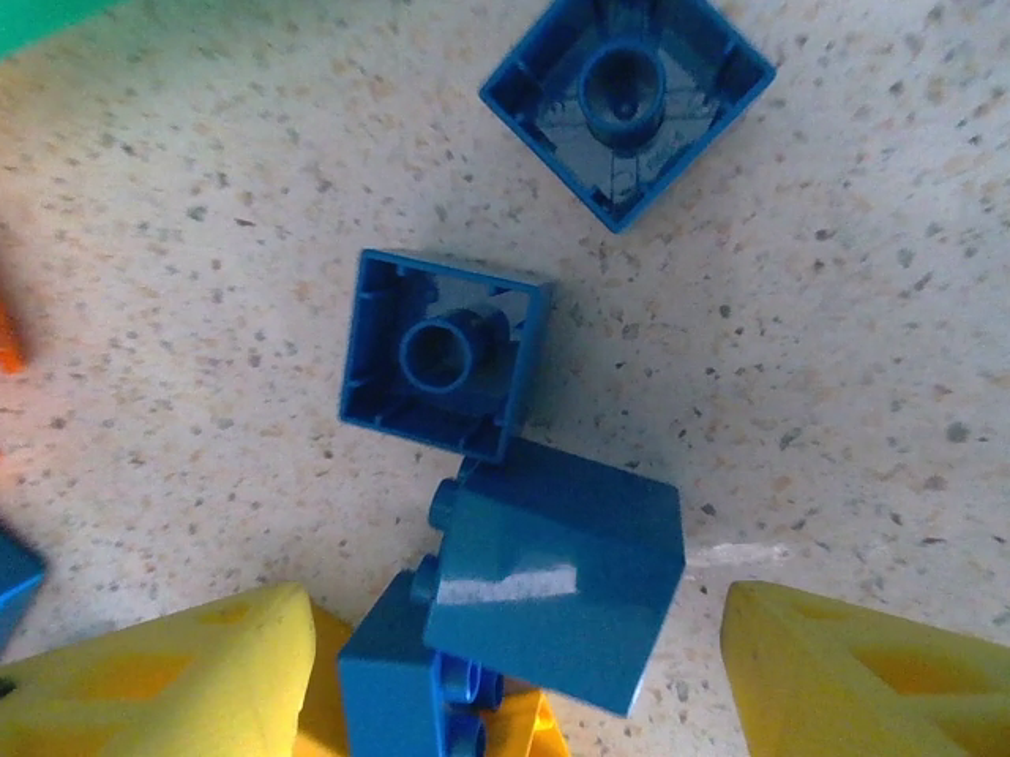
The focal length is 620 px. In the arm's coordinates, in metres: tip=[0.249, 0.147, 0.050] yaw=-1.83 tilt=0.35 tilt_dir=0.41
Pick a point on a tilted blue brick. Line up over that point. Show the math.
Tilted blue brick: pixel (551, 584)
Going straight down, the gripper lands at: (529, 581)
Gap right in the picture: about 0.004 m
Gap up in the picture: about 0.000 m
Picture right, in the arm's axes = (cos(yaw), sin(yaw)) = (cos(-1.83), sin(-1.83)) = (-0.256, -0.967)
Picture up, in the arm's axes = (-sin(yaw), cos(yaw)) = (0.967, -0.256)
Move = gap right * picture right + gap up * picture up = 0.004 * (-0.256, -0.967) + 0.000 * (0.967, -0.256) = (-0.001, -0.004) m
Target = tip + move = (0.249, 0.147) + (-0.001, -0.004) = (0.248, 0.143) m
Length of the move = sqrt((-0.001)^2 + (-0.004)^2) = 0.004 m
Already lined up (within 0.02 m)? 0.004 < 0.02, so yes
